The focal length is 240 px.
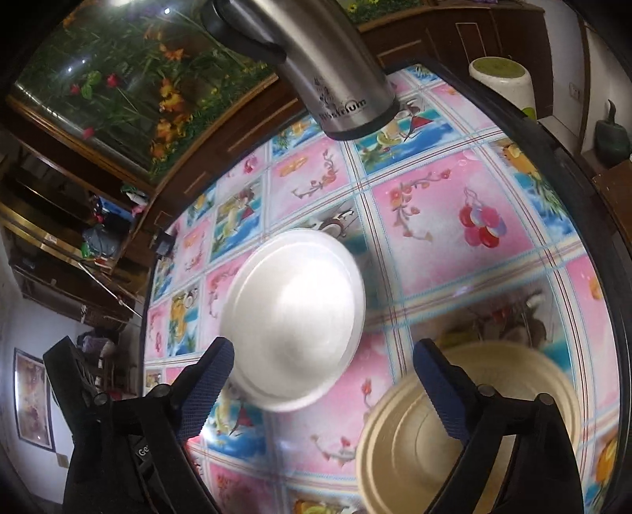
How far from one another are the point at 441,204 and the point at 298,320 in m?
0.17

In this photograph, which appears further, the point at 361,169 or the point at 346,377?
the point at 361,169

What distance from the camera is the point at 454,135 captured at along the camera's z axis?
0.21 metres

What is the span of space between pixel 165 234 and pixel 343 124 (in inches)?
19.49

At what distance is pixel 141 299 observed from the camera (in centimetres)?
197.6

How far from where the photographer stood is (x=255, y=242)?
329mm

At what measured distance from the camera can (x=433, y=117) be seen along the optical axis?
0.782 ft

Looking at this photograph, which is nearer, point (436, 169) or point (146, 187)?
point (436, 169)

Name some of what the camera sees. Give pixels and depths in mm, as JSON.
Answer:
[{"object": "white bowl", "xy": [294, 312], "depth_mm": 231}, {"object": "tan bowl", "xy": [414, 446], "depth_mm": 140}]

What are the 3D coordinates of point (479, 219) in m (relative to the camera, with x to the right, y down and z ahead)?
(0.135, -0.045, 0.175)

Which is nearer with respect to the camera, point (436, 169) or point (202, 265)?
point (436, 169)

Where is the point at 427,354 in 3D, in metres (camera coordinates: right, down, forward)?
(0.044, 0.035, 0.092)

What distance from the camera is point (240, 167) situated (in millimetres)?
454

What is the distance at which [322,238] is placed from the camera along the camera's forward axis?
193 mm

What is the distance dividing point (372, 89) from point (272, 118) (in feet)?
3.01

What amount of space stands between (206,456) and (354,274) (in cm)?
33.0

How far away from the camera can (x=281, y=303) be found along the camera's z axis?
23.8 centimetres

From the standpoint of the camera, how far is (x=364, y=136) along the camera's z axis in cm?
28.9
